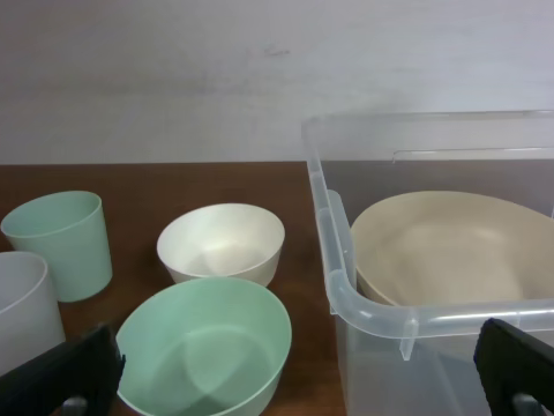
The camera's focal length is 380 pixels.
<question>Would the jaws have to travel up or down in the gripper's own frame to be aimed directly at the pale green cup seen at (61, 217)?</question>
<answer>down</answer>
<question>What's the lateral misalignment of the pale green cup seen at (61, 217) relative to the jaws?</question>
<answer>23.0 centimetres to the left</answer>
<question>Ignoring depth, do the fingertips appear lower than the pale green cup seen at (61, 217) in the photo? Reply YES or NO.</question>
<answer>YES</answer>
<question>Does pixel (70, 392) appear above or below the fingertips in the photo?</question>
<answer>below</answer>
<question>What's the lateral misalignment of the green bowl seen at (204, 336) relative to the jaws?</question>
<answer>8.0 centimetres to the left</answer>
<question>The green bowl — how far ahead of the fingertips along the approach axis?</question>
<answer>about 15.8 centimetres</answer>
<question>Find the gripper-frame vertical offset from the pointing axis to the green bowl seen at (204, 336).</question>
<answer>15.6 centimetres down</answer>
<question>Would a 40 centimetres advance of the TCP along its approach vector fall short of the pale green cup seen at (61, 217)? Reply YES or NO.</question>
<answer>NO</answer>
